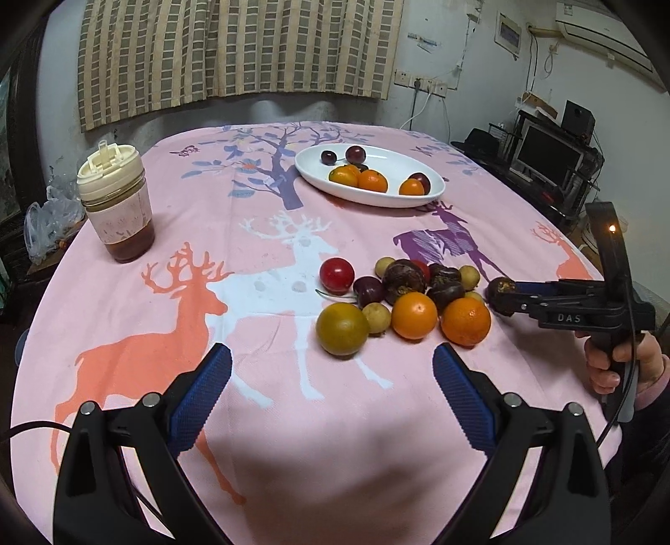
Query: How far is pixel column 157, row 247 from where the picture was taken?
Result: 0.246 meters
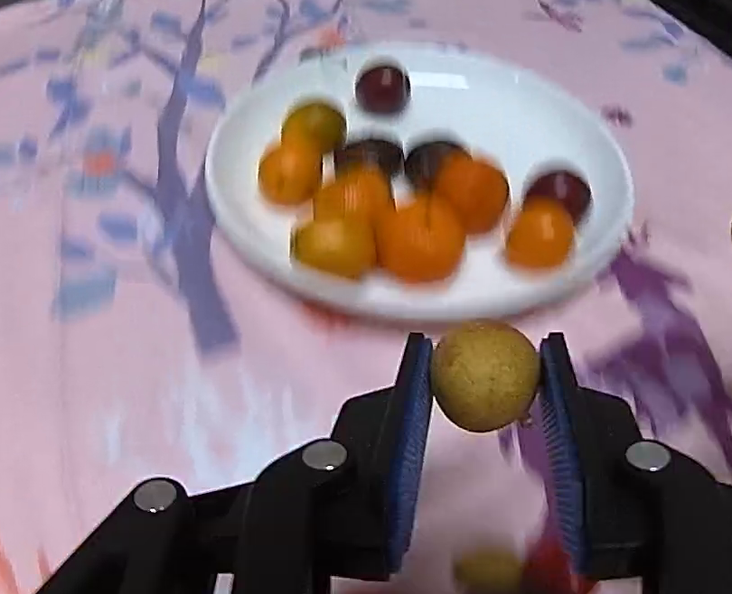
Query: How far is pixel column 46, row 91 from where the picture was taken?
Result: 0.387 meters
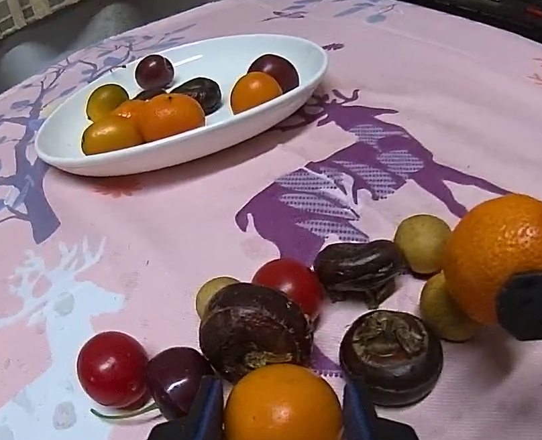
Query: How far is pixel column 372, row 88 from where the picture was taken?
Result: 0.335 meters
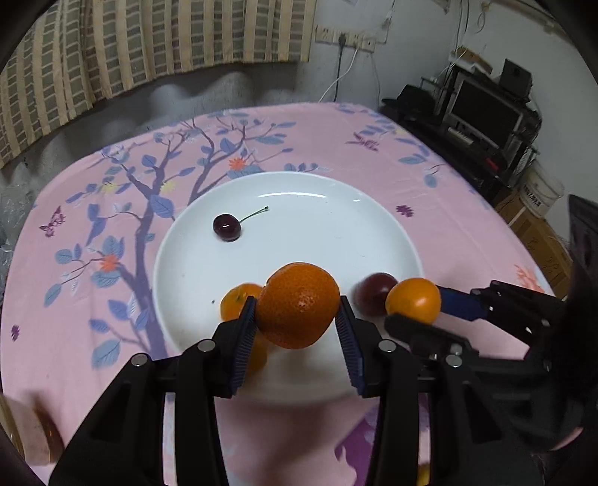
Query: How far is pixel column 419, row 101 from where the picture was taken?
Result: 0.833 meters
